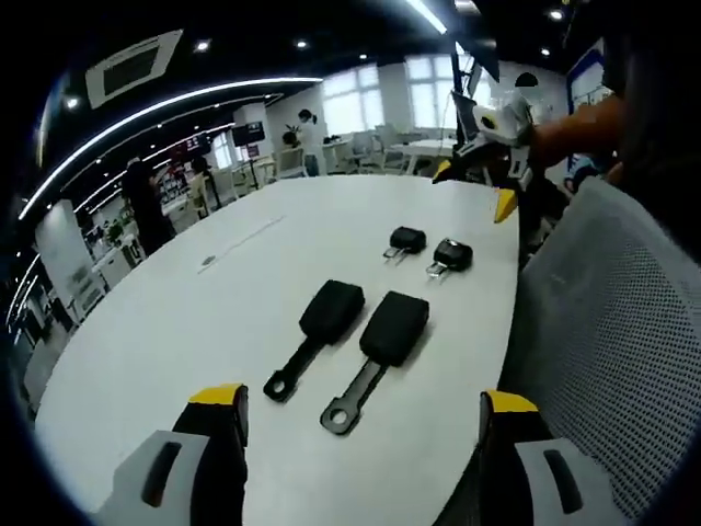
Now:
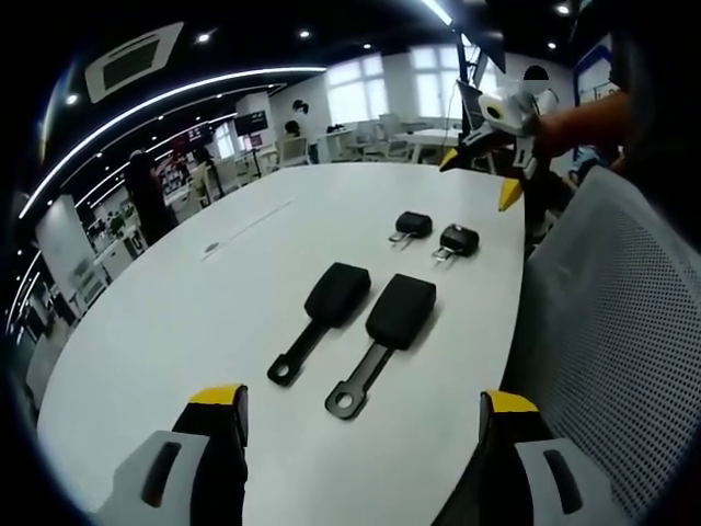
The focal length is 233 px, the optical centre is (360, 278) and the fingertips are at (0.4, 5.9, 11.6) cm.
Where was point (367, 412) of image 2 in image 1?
[361, 428]
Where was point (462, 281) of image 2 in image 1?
[456, 296]
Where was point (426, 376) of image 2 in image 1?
[419, 392]
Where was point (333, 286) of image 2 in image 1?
[327, 303]
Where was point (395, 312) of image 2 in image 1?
[389, 329]
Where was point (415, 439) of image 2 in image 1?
[407, 454]
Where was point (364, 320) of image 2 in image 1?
[358, 337]
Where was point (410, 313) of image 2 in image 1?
[403, 330]
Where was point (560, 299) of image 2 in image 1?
[553, 310]
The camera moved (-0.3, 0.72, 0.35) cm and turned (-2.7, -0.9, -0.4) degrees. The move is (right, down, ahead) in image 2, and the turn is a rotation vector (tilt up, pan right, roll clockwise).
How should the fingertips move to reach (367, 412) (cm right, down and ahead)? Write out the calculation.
In image 1: (361, 428)
Lens distortion: too large to triangulate
Depth by eye ≈ 17.2 cm
Right of the camera ≈ 0.6 cm
Down from the camera ≈ 11.2 cm
From the fingertips = (right, down, depth) - fingertips = (0.6, 11.2, 17.2) - (0.4, 5.9, 11.6) = (0.2, 5.3, 5.6) cm
Would closing now pinch that exact spot? no
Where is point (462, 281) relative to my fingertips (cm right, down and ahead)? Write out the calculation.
In image 1: (456, 296)
Lens distortion: small
Without the rotation = (456, 296) rotated by (2.7, 0.9, 0.4) degrees = (460, 286)
Parallax in y = 286 - 281 = 5 px, too small to triangulate
Depth by eye ≈ 27.2 cm
Right of the camera ≈ 12.8 cm
Down from the camera ≈ 0.3 cm
From the fingertips = (right, down, depth) - fingertips = (12.8, 0.3, 27.2) - (0.4, 5.9, 11.6) = (12.4, -5.6, 15.6) cm
Would closing now pinch that exact spot? no
